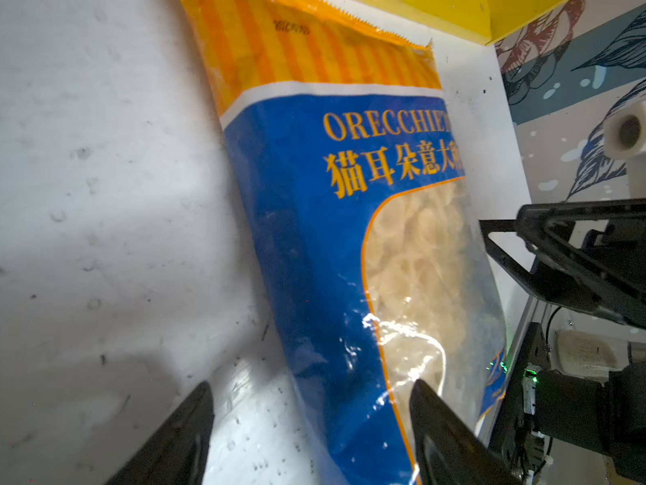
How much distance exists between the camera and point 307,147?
0.341ft

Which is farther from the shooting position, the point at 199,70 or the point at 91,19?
the point at 199,70

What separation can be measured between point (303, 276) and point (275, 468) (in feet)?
0.293

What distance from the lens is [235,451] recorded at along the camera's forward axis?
4.52 inches

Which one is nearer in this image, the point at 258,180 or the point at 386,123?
the point at 258,180

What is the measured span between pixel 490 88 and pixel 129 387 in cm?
48.4

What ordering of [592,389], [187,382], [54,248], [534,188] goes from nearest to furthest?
[54,248] → [187,382] → [592,389] → [534,188]

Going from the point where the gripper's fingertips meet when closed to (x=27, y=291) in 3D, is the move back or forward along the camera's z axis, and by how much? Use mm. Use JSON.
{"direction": "back", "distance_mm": 17}

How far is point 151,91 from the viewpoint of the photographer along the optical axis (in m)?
0.103

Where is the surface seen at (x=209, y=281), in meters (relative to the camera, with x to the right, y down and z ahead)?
(-0.048, 0.015, 0.113)

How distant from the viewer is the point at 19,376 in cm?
7.6

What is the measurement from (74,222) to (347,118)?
107 millimetres

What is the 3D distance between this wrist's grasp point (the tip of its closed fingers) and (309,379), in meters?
0.014

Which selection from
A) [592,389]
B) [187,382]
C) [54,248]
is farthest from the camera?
[592,389]

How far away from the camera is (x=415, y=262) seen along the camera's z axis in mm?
130

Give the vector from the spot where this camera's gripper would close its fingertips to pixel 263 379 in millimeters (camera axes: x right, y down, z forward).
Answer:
(-22, 10, 31)

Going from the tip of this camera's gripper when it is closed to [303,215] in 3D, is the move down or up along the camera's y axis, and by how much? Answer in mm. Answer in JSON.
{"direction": "up", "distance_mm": 58}

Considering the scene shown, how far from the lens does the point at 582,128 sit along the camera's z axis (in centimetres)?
44.7

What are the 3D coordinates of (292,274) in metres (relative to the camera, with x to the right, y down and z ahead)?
(-0.012, 0.011, 0.104)

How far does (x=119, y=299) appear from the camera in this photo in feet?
0.303

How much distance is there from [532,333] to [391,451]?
365 mm

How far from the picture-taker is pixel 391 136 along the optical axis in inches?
5.27

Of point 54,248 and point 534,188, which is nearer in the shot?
point 54,248

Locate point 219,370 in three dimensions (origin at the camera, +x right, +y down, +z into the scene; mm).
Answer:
(-44, 50, 113)

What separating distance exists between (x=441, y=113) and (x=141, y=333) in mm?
191

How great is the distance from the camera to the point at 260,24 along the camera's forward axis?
0.333 ft
